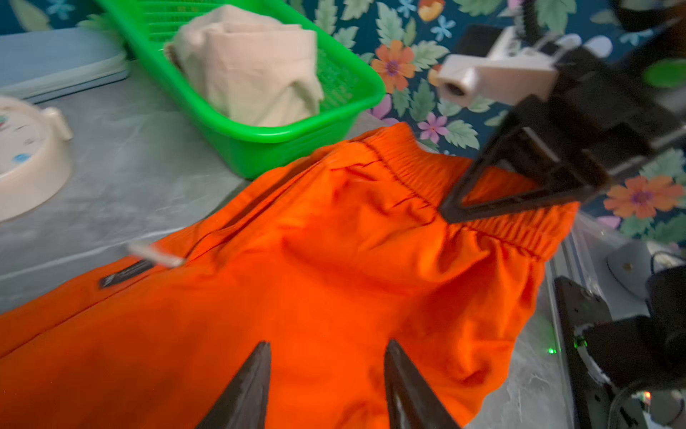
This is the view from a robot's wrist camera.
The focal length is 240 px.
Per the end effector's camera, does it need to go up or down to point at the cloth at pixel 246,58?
up
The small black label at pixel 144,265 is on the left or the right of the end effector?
left
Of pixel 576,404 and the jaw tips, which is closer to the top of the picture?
the jaw tips
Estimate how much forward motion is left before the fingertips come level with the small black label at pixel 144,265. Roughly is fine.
0.11 metres
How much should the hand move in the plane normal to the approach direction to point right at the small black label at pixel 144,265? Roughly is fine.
left: 0.16 metres, down: 0.04 metres
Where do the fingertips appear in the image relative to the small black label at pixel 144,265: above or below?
below
